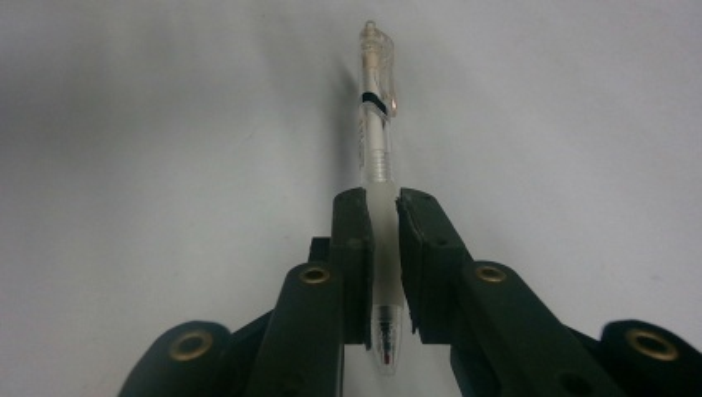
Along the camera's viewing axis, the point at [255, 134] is 15.9 cm out.
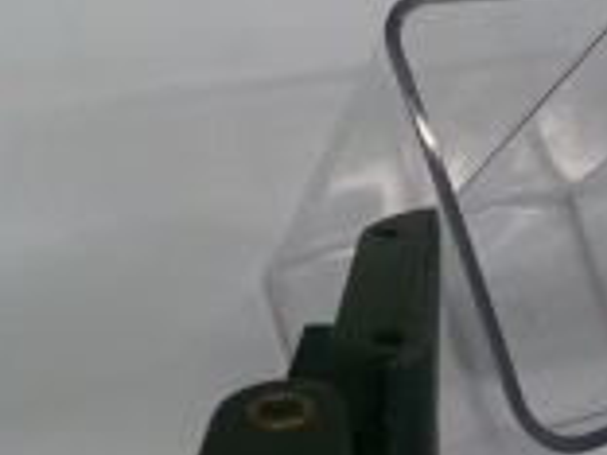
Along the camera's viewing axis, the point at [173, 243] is 20.0 cm out.
